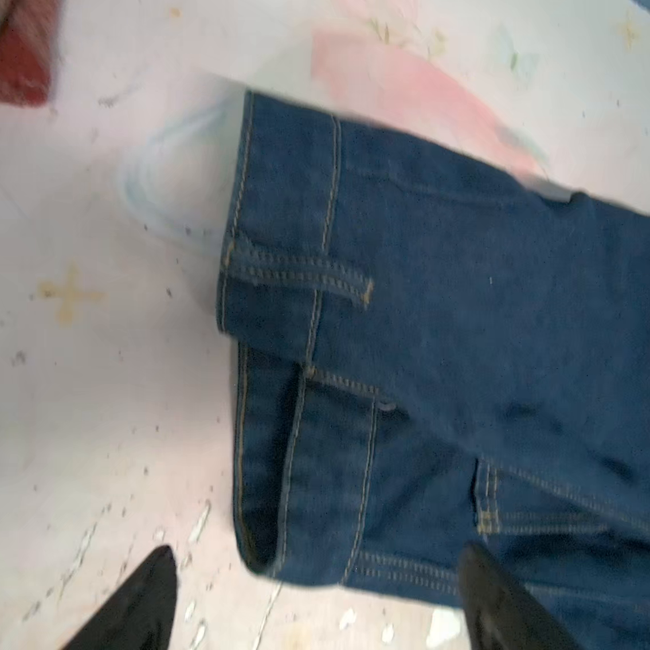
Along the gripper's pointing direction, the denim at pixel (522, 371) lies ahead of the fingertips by 11.6 centimetres.
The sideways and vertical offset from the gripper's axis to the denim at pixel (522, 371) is 11.4 centimetres to the right and 2.4 centimetres down.
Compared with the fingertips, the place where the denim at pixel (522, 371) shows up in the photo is higher.
